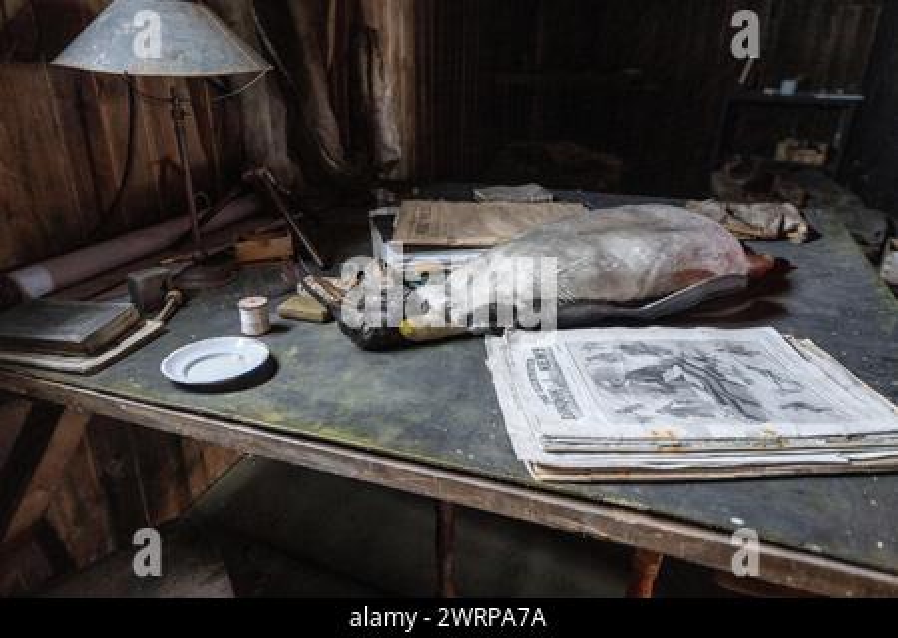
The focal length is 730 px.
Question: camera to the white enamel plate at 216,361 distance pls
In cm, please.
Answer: 120.9 centimetres, roughly.

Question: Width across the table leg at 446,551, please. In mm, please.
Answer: It measures about 36 millimetres.

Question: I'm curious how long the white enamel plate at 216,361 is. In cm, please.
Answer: My estimate is 18.1 centimetres.

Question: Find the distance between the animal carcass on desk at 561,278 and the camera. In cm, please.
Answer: About 130.4 centimetres.

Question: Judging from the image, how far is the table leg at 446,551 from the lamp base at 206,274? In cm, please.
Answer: I'd say 79.9 centimetres.

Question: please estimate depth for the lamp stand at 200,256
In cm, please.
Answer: That's 154.9 centimetres.

